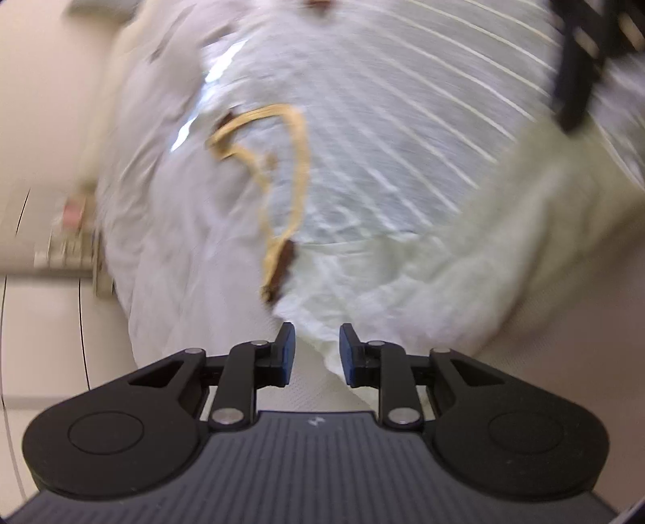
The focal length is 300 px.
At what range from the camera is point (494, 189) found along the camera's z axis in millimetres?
135

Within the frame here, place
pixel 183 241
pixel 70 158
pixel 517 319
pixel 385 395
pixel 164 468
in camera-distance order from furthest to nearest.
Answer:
pixel 70 158 > pixel 183 241 > pixel 517 319 > pixel 385 395 > pixel 164 468

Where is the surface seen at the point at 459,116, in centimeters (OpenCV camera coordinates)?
(8.1, -8.5, 14.9)

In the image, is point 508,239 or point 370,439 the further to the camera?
point 508,239

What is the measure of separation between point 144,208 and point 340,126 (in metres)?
0.624

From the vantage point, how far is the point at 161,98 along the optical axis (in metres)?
0.525

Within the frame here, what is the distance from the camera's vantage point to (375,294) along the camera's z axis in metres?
0.188

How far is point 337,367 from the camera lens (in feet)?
0.620

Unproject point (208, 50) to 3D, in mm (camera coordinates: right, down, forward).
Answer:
(-211, -393, 435)

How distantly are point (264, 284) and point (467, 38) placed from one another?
0.259 m

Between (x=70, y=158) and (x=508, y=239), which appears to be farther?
(x=70, y=158)

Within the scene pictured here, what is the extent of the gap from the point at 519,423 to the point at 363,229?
0.163 metres

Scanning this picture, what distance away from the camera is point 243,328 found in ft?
0.980

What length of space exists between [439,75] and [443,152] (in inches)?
2.21

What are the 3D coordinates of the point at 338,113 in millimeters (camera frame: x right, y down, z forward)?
(14, -119, 225)

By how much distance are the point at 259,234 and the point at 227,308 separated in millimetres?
95

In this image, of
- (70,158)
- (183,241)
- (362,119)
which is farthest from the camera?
(70,158)

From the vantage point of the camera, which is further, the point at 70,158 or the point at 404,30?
the point at 70,158

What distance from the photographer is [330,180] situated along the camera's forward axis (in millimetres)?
225

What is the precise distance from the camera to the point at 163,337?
21.47 inches

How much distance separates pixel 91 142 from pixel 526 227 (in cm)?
166.6

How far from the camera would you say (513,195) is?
127 millimetres

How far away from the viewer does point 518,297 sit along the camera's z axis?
4.89 inches
